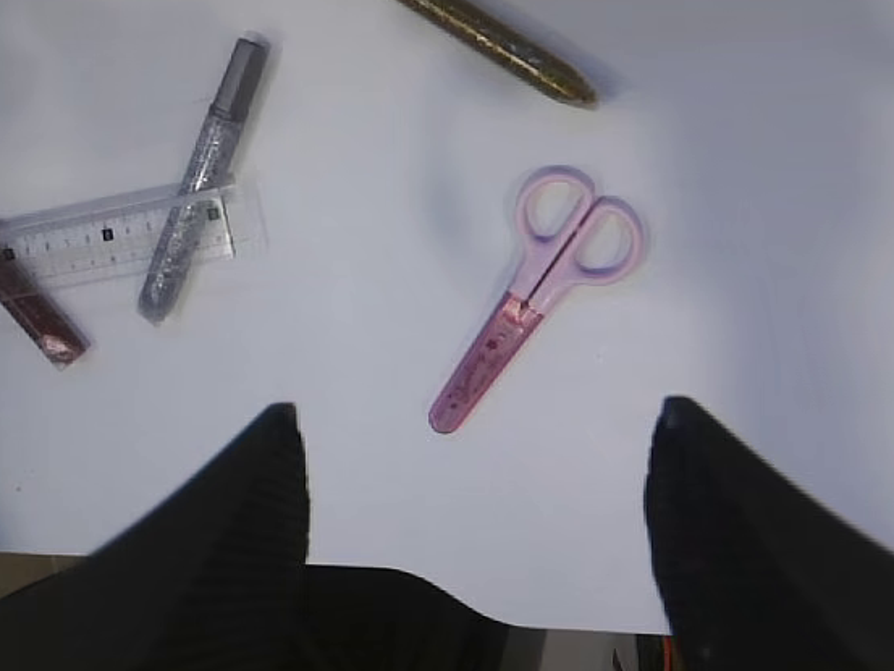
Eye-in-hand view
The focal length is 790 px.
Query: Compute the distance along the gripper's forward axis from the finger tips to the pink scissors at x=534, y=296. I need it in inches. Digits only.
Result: 7
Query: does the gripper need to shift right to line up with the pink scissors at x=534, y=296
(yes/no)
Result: yes
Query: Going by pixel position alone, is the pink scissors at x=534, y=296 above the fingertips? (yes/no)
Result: yes
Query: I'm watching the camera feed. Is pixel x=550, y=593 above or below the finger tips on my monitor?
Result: below
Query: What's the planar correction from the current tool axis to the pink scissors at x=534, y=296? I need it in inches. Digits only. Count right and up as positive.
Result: (1, -3)
